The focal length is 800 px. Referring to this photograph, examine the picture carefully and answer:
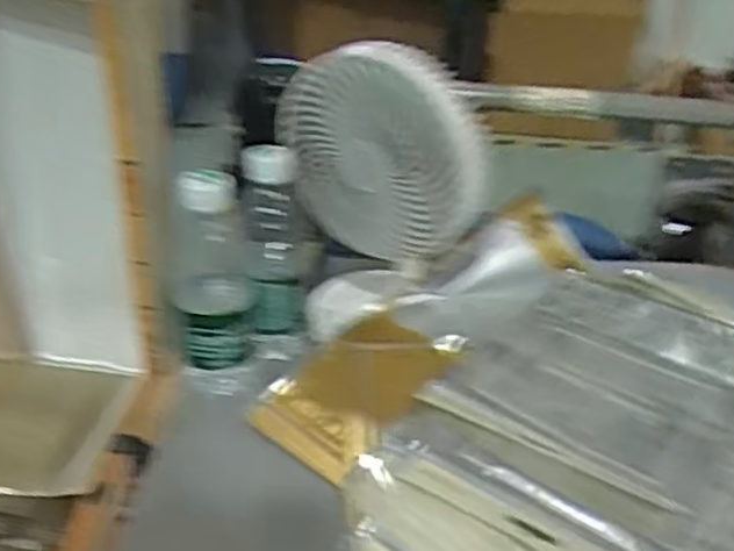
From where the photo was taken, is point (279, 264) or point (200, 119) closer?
point (279, 264)

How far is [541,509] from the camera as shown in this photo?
1.405 feet

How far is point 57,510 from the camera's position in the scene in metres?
0.561

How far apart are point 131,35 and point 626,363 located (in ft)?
1.391

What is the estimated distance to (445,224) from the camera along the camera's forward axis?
1.887 feet

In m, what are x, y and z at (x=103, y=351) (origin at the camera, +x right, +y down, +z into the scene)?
(-0.229, 0.066, 0.707)

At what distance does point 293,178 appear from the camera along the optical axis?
62.2 centimetres

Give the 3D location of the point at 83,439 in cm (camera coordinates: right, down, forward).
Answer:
(-20.4, 11.8, 58.3)

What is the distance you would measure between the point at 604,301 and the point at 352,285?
0.223 meters

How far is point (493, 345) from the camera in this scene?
606 mm

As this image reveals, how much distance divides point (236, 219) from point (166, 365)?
13.2 centimetres

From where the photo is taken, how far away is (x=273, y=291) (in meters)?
0.643

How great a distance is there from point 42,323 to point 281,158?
0.269m

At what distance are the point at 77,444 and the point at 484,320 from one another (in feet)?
1.085

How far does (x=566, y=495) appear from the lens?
44.4 centimetres

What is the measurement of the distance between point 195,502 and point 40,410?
0.477 ft

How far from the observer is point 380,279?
2.391 ft

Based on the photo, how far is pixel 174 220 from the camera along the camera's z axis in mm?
617

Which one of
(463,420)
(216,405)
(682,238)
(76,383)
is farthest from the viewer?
(682,238)

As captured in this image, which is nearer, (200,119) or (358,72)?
(358,72)

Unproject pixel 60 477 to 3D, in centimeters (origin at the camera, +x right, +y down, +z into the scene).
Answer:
(-21.1, 13.9, 56.0)

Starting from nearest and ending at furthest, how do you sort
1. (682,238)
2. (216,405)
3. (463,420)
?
1. (463,420)
2. (216,405)
3. (682,238)

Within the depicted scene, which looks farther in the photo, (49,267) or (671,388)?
(49,267)
